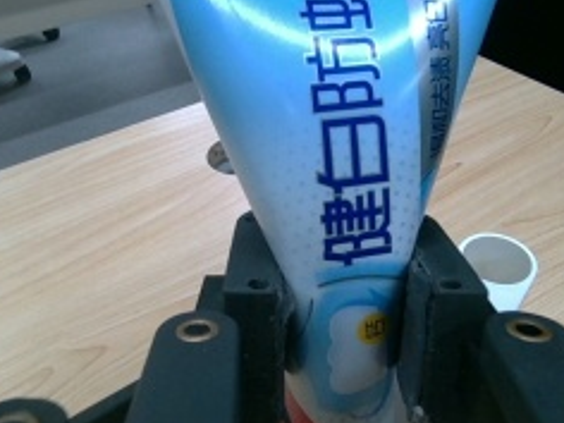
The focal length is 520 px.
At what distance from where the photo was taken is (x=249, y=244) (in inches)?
3.61

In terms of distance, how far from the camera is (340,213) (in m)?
0.08

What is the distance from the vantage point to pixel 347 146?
77 mm

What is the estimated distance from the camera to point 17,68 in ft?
5.77

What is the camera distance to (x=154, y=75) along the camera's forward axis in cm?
181.5

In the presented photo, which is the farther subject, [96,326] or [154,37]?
[154,37]

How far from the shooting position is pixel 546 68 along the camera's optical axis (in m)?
1.28

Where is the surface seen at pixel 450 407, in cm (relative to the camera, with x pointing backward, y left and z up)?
(-8.0, -2.6, -3.1)

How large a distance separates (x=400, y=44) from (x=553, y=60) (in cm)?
138.6

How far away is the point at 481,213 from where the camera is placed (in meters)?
0.31

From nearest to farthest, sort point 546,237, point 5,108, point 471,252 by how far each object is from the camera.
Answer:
point 471,252 < point 546,237 < point 5,108

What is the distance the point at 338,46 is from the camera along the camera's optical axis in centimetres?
7.5

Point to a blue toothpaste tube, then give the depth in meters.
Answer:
(335, 113), 0.076 meters

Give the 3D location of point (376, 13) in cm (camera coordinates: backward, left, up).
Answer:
(-7.5, -1.4, 2.8)

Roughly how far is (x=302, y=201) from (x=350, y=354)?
28 mm

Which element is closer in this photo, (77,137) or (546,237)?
(546,237)

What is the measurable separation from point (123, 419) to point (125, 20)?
94.18 inches

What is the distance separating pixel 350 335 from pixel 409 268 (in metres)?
0.01
